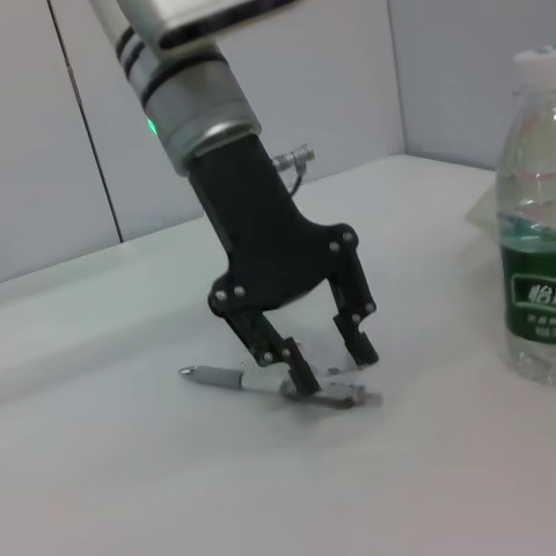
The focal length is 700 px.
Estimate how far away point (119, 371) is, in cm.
54.5
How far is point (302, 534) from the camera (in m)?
0.34
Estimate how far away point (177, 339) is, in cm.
57.3
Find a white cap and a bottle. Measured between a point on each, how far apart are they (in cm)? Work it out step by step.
White cap: pixel (547, 68), depth ≈ 33.9 cm
Bottle: pixel (536, 162), depth ≈ 35.9 cm
Gap in the image plane ≈ 4.2 cm
Depth gap = 35.9 - 33.9 = 2.0 cm
Total distance = sqrt(gap in the image plane^2 + depth gap^2) = sqrt(4.2^2 + 2.0^2) = 4.7 cm
